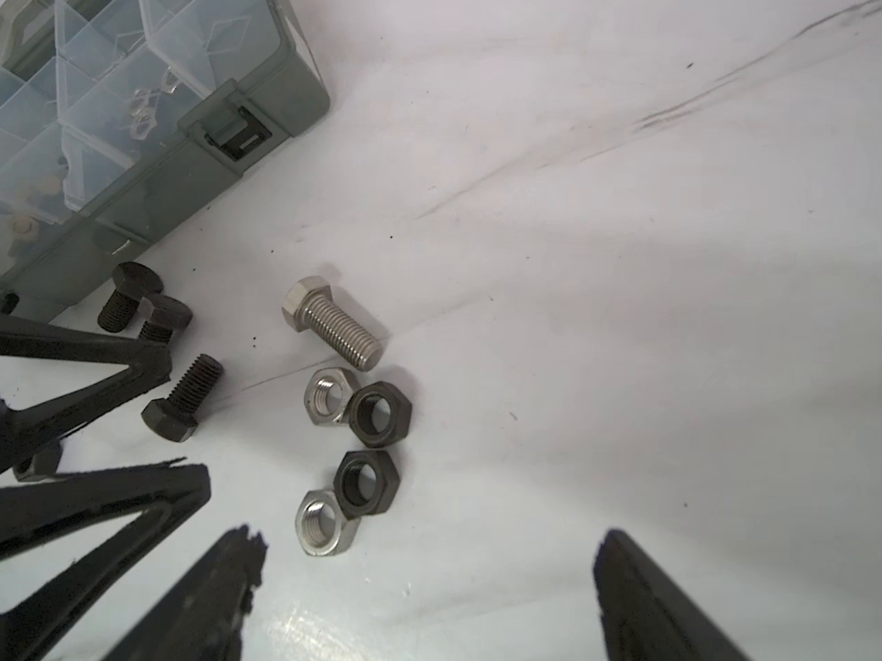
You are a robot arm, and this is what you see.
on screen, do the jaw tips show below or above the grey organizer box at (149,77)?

The jaw tips appear below the grey organizer box at (149,77) in the photo.

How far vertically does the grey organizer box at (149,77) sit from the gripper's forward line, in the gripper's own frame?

Offset is 0.070 m up.

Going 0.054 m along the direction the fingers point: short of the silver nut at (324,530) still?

Yes

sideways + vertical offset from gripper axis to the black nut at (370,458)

The in-plane displacement from the gripper axis to the black nut at (370,458) amounts to 0.018 m to the left and 0.056 m down.

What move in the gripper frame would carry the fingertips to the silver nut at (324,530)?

It's 0.040 m to the left, 0.091 m down and 0.076 m forward.

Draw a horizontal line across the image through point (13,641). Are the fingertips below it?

No.

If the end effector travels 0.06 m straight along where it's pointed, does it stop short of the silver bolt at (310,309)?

Yes

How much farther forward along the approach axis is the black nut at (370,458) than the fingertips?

0.080 m or so.

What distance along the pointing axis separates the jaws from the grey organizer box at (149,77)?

About 0.239 m.

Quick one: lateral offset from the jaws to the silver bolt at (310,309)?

Just about 0.048 m to the left.

